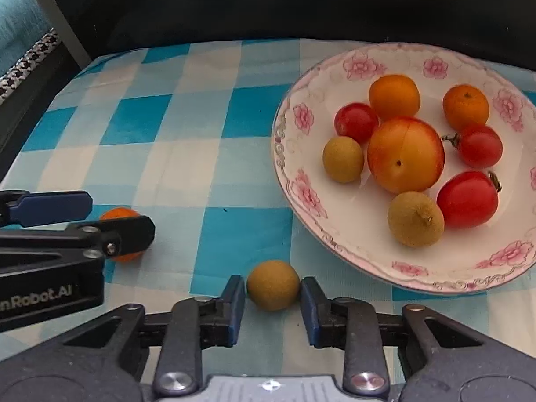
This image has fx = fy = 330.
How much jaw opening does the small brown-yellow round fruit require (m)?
Approx. 0.025 m.

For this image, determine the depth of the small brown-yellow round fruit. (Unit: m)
Approx. 0.139 m.

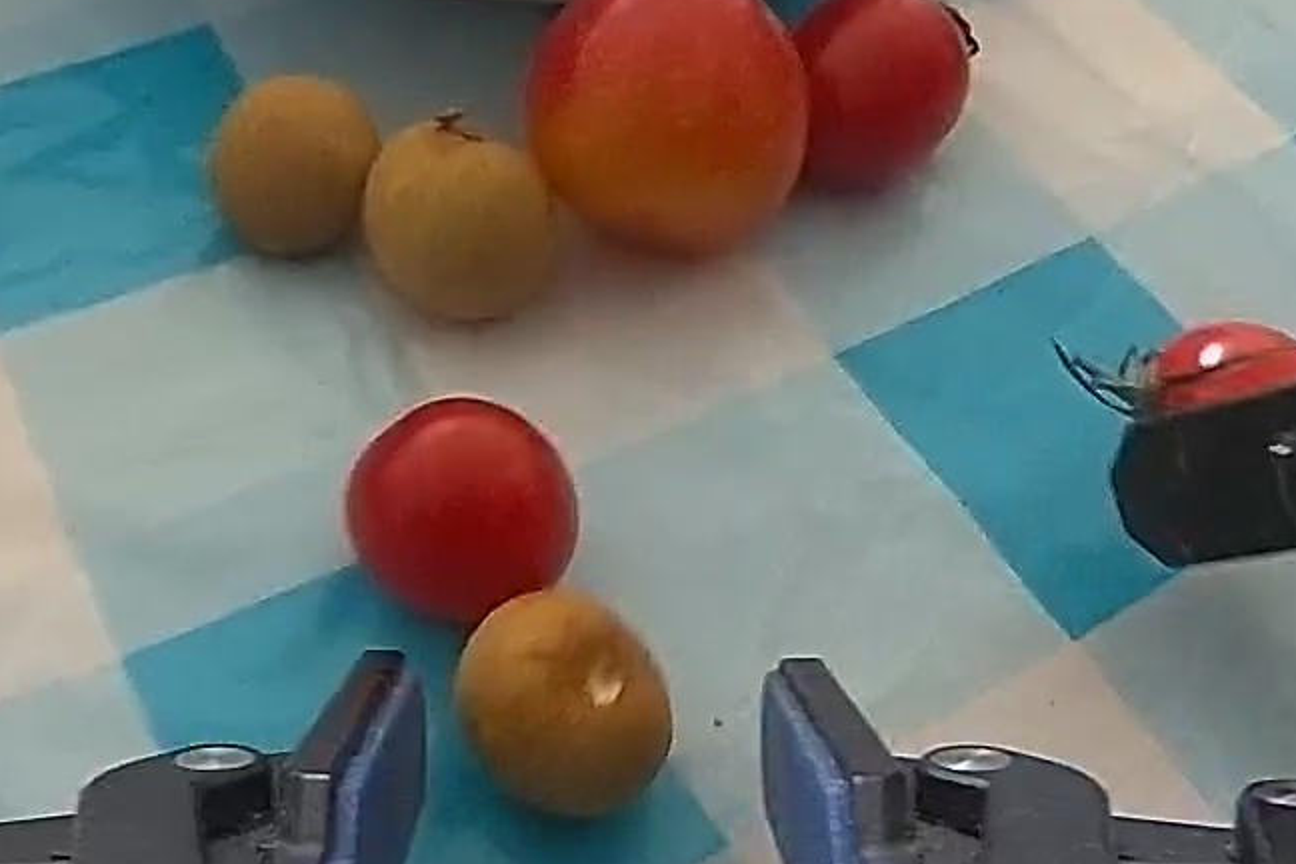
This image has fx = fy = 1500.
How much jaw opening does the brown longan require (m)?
Approx. 0.022 m.

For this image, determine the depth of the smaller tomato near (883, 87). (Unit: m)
Approx. 0.231 m.

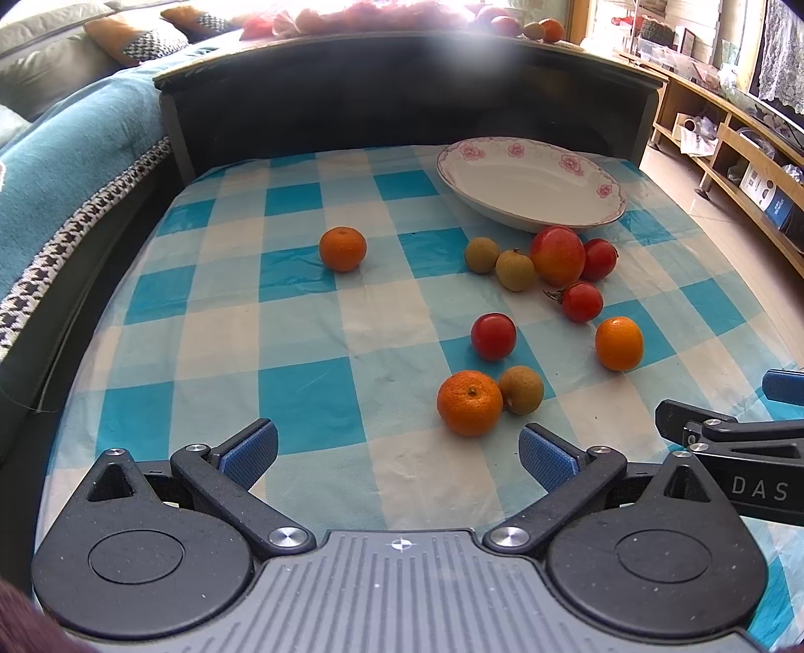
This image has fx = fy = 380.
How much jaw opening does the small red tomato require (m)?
Approx. 0.028 m.

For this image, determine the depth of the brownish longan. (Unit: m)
Approx. 0.190 m.

